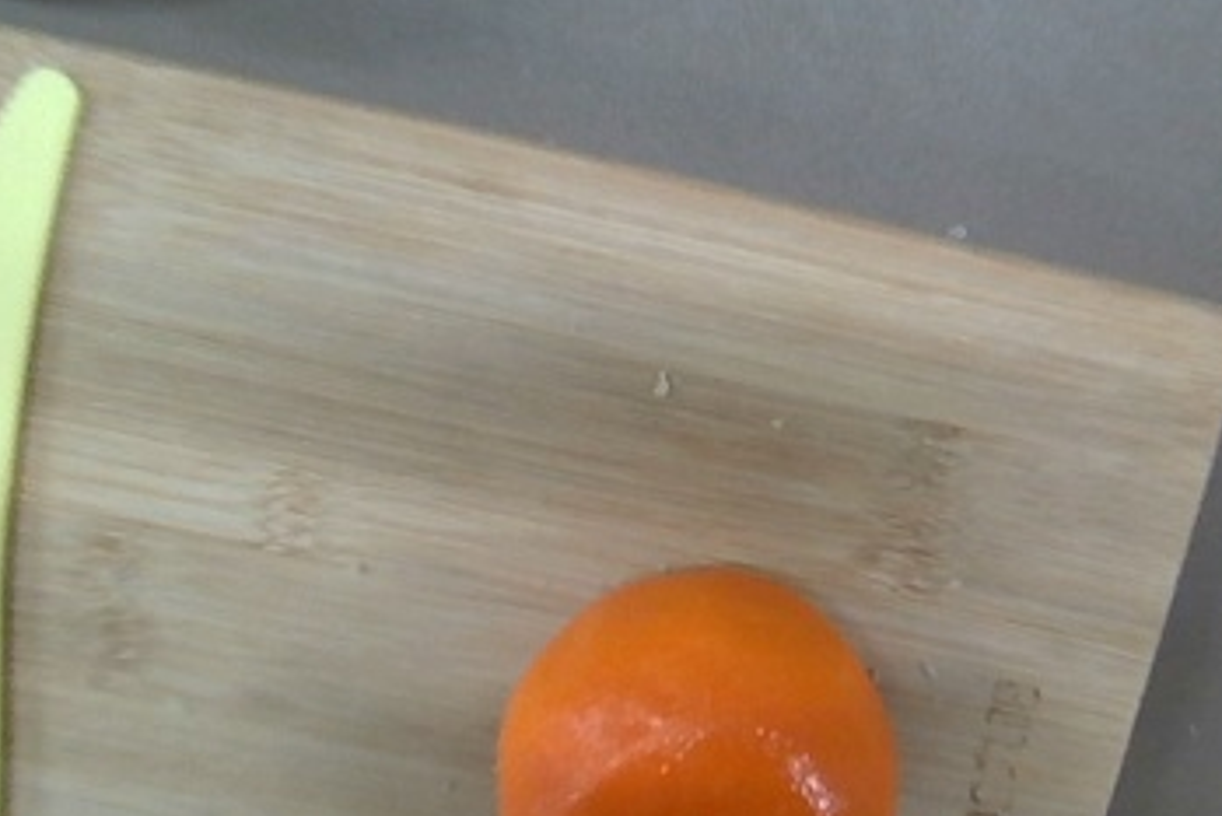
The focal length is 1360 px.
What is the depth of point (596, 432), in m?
0.268
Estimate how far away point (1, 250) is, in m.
0.255
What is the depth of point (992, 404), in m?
0.267
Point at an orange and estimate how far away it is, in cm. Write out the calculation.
Position in the image: (695, 747)
Opposite edges: (498, 775), (898, 775)
Apparent span = 898 − 498 = 400 px
Physical span ≈ 7.1 cm
Distance from the camera = focal length × physical span / apparent span = 1360 × 7.1 / 400 = 24.1 cm
